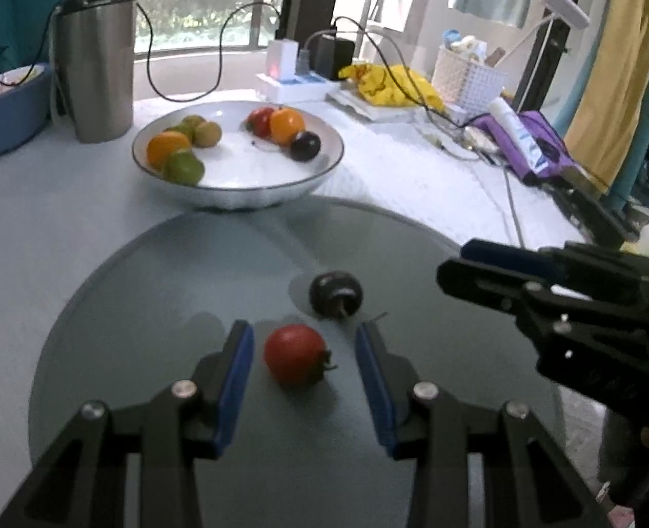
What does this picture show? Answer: It shows a black gripper with its open jaws near a small red tomato on a round grey surface, with a bowl of colourful tomato-like fruits behind it.
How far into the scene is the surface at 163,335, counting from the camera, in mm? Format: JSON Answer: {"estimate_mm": 142}
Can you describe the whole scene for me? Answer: A gripper with blue-lined jaws reaches over a round grey surface holding a red tomato and a dark, round fruit. Behind it, a white bowl holds small red, orange, green and dark fruits on a table with a white covering. Further back are a metal container, cables, a yellow cloth-like item, a white basket and a window.
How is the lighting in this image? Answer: Daylight comes in from the window at the back, leaving the gripper in the foreground fairly dark.
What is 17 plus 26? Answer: 17 plus 26 is 43.
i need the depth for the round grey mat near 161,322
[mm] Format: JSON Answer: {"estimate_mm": 146}
